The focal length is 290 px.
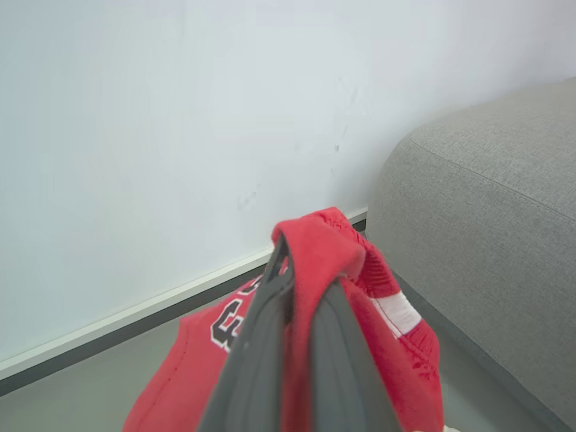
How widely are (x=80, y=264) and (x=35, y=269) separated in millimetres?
52

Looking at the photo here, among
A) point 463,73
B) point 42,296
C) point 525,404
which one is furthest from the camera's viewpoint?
point 463,73

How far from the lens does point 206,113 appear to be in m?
0.394

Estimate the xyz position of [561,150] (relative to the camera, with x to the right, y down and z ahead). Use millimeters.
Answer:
(334, -80, 331)

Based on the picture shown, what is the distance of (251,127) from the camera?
436mm

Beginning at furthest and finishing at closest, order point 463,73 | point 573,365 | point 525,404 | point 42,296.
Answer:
point 463,73 → point 42,296 → point 525,404 → point 573,365

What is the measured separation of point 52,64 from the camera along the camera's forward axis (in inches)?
11.46

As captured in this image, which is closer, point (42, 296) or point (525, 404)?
point (525, 404)

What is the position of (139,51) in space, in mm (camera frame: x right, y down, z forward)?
(-164, -183, 323)

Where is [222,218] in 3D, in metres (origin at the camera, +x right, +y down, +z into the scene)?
(-0.109, 0.004, 0.493)

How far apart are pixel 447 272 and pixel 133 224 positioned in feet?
1.480

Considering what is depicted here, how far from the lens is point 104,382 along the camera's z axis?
0.444 metres

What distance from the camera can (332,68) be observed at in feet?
1.489

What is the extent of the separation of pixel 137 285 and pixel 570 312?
0.576 m

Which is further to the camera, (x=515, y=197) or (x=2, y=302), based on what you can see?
(x=2, y=302)

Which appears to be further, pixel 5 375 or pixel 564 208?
pixel 5 375

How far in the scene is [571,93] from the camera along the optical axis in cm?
49.5

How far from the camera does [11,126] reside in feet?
0.973

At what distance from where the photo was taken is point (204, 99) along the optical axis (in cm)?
38.4

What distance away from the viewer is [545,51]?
729mm

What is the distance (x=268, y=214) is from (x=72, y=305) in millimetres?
342

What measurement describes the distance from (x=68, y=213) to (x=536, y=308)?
22.49 inches

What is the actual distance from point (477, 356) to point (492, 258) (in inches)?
6.70
